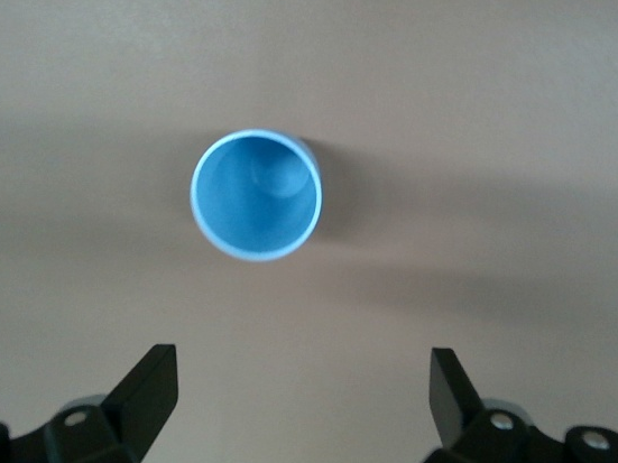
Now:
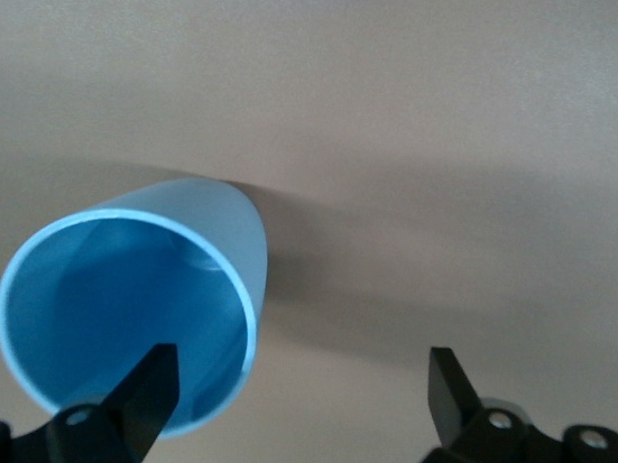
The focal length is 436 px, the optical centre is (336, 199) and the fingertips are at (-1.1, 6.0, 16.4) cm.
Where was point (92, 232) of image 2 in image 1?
[223, 160]
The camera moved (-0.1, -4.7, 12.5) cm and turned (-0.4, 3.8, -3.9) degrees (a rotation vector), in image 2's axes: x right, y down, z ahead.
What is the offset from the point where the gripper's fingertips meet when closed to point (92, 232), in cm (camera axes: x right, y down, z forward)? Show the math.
In image 1: (223, 160)
Lens distortion: small
Corrected for the turn = (223, 160) rotated by (0.4, -3.8, 3.9) degrees = (195, 147)
Disparity in x = 195 - 92 = 103 px
Pixels from centre = 195 - 336 = -141 px
Depth = (focal length * move right - pixels from centre * move ahead) / disparity = (436 * (-0.1) - (-141) * 12.5) / 103 = (-43.6 - (-1762.5)) / 103 = 1718.9 / 103 = 16.7 cm
Right of the camera = (x - centre x) * depth / focal length = (92 - 336) * 16.7 / 436 = -9.3 cm
Down from the camera = (y - centre y) * depth / focal length = (232 - 199) * 16.7 / 436 = 1.3 cm
Offset = (right, down, depth) - fingertips = (-9.3, 1.3, 16.7) - (-1.1, 6.0, 16.4) = (-8.2, -4.7, 0.3) cm
Between the fingers? no
